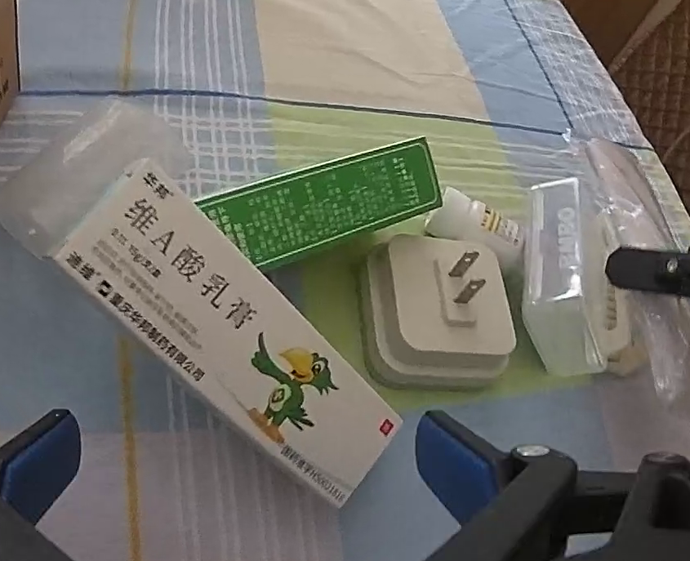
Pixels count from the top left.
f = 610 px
Locate the green box with one point. (318,210)
At which pixel can you see the small white bottle, and how far away, in cm? (478,228), 28.4 centimeters
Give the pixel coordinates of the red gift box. Red gift box not found
What is the true 3D distance from point (369,213) to the green parrot seen at (287,391) (cm)? Leave out the unit. 8.0
